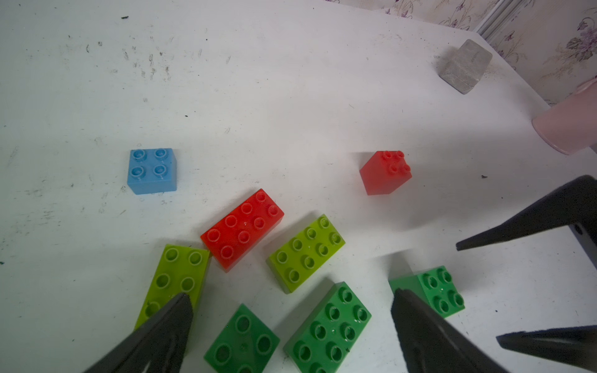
Does the blue square brick at pixel (152, 171) appear on the left or right relative to the tool tip?
Answer: Going by the photo, left.
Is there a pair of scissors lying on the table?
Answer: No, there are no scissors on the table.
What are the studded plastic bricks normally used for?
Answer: Building things in play
With a tolerance of 3.4 cm, is the gripper pointed at the green oblong brick at pixel (328, 325)? (Y/N)
Answer: N
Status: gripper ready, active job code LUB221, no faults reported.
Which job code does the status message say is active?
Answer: LUB221
how much to move the arm left or right and up or down so it lines up with the green square brick at pixel (242, 339)
Answer: 3.1 cm left and 4.5 cm down to line up with the green square brick at pixel (242, 339).
The point at pixel (242, 229): left or right of the hand?
Answer: Left, judging by the image.
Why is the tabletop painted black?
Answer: It isn't black; it's white.
